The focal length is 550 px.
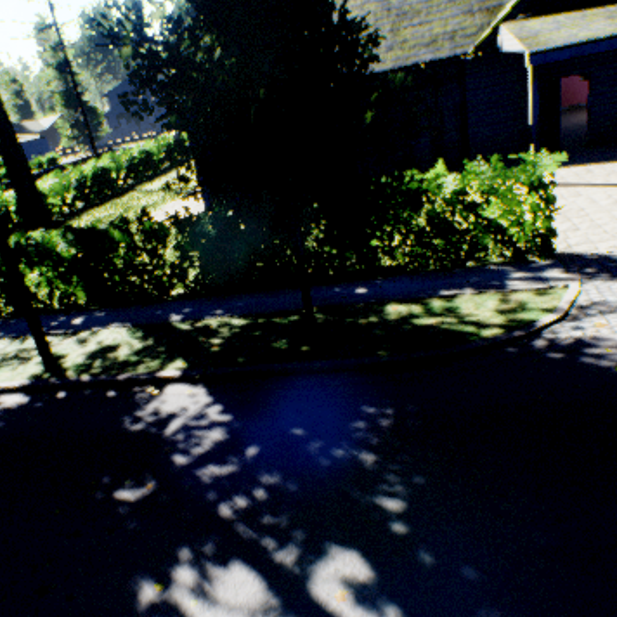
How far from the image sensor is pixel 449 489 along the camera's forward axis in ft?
17.6

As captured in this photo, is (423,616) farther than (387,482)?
No

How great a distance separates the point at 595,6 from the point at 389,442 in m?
15.9

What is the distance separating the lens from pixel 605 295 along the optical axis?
337 inches

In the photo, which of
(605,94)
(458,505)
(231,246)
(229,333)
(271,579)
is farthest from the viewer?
(605,94)

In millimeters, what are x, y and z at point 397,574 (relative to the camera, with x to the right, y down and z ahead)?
(705, 2174, 4542)

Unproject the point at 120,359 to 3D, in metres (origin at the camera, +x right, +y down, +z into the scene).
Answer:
(-3.22, 0.88, 9.12)

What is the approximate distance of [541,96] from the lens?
60.3 ft

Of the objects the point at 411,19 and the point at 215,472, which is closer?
the point at 215,472

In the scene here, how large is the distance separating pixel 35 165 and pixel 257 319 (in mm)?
49268

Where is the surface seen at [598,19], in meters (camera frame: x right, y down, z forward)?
(7.30, -7.32, 15.10)

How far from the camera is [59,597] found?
4.75 meters

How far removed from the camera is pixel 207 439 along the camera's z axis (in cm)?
675

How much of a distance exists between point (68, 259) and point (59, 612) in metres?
8.17

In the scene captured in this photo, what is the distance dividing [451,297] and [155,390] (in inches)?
195

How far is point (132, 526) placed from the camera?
5485 millimetres

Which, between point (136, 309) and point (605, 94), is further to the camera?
point (605, 94)

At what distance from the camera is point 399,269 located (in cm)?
1110

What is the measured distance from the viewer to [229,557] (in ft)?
16.2

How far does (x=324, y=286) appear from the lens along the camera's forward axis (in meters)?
10.7

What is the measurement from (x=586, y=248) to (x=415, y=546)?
25.3 feet

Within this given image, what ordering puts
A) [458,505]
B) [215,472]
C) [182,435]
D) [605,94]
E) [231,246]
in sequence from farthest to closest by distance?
[605,94] > [231,246] > [182,435] > [215,472] > [458,505]

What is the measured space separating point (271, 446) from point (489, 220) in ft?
21.4
